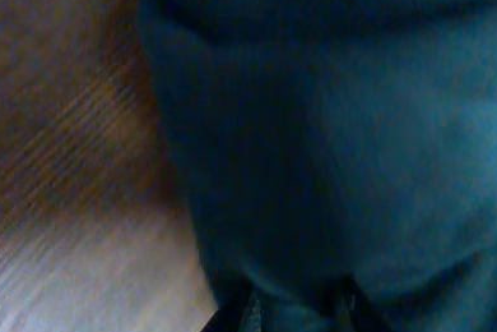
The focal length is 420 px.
So is the fabric at (363, 45) left of the fingers, or right of them?
Answer: Right.
What's the depth of the fabric at (363, 45) in this frame?
Answer: 9.1cm.
